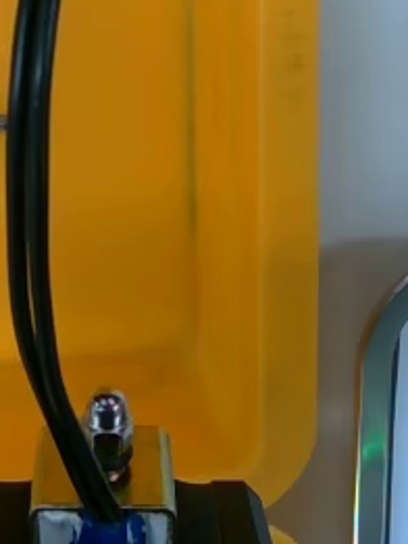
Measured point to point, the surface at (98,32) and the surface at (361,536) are 19.6 cm apart.
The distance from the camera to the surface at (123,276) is 28.6 cm.
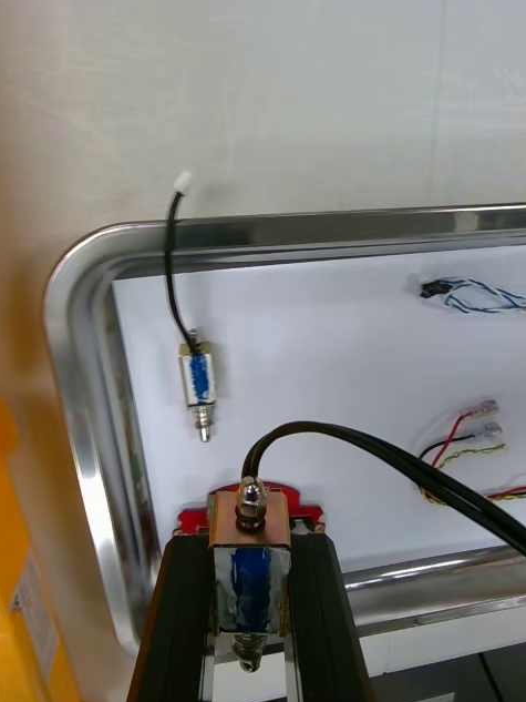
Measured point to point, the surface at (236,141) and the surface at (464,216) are 10.2 cm apart.
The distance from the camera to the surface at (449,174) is 20.6 cm.
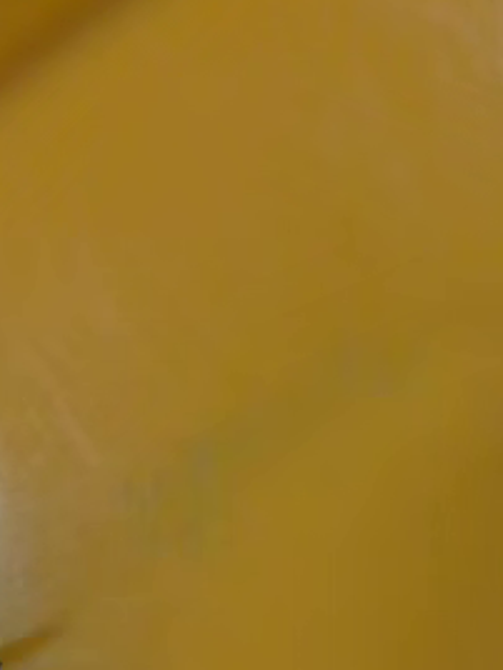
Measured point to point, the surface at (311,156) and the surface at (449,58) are 2.4 cm apart.
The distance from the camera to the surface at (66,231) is 15.2 cm.
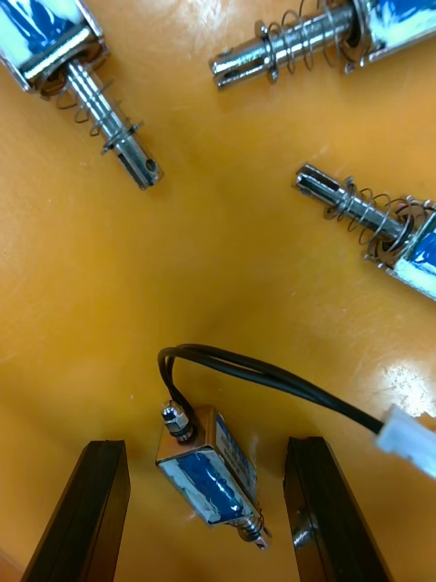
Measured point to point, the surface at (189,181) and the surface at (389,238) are 4.2 cm apart.
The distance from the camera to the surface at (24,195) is 7.7 cm.
